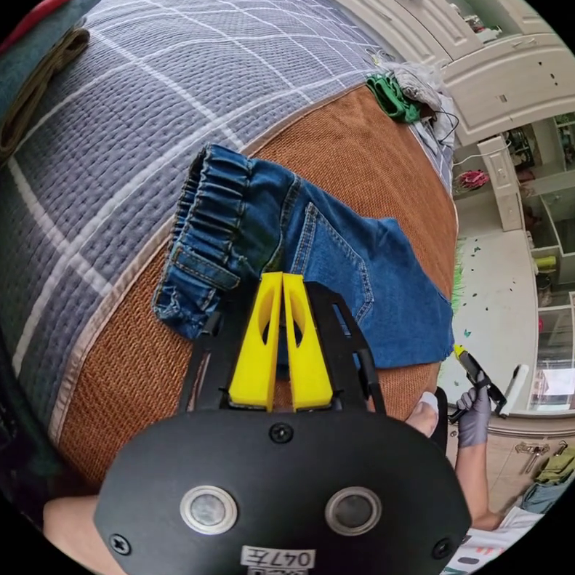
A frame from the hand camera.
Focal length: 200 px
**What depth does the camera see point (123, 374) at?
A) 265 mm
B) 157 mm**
B

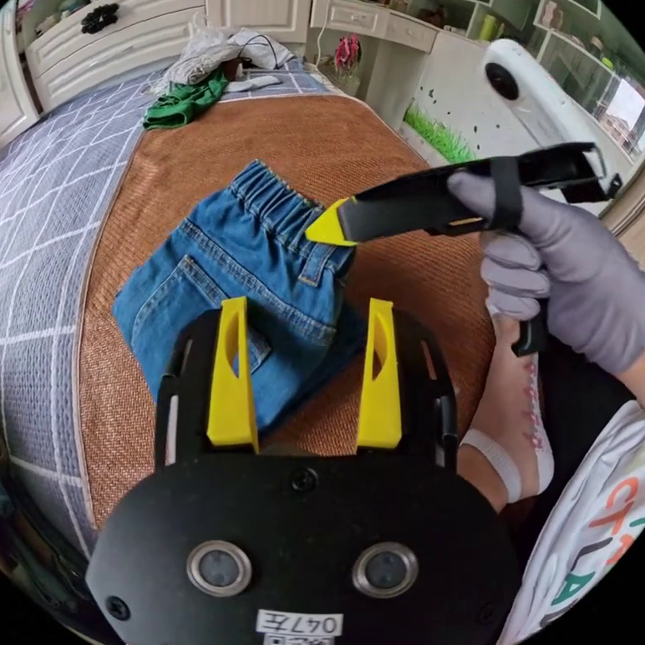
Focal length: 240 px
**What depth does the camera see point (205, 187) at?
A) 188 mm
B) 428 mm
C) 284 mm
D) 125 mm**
B

